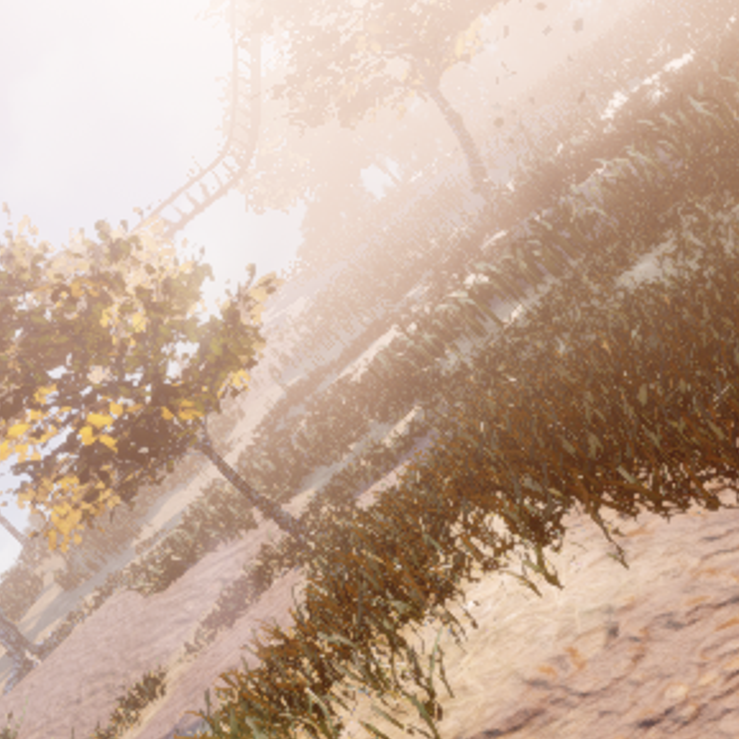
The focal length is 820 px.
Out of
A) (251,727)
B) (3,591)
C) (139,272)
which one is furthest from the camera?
(3,591)

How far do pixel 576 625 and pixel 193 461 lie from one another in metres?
31.7

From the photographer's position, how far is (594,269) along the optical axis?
44.9ft

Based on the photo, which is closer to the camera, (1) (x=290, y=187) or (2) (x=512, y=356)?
(2) (x=512, y=356)

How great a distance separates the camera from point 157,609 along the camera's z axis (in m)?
18.4

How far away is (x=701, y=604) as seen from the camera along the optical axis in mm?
4097

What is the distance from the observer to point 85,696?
53.3 feet

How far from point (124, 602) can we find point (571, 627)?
21.3 m

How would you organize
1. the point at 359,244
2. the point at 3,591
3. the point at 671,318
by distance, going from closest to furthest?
1. the point at 671,318
2. the point at 3,591
3. the point at 359,244

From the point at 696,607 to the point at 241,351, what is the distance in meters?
9.37

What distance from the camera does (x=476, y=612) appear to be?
528 centimetres

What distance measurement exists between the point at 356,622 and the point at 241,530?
14.0 meters

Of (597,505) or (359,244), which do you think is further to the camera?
(359,244)

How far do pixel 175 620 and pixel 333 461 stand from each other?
4.98 m

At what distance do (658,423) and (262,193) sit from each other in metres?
73.9

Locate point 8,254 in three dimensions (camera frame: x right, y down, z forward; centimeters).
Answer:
(-624, -199, 1333)

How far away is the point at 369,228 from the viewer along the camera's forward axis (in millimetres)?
59136

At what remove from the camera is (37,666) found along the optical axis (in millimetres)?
24848

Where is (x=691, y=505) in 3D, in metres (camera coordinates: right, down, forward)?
(1.80, 0.81, 5.16)

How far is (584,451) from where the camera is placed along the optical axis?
634 cm

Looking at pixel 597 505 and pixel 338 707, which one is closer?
pixel 338 707

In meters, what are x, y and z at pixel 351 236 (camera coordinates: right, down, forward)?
(-1.91, -9.79, 62.96)

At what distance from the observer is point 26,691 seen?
22.4 meters
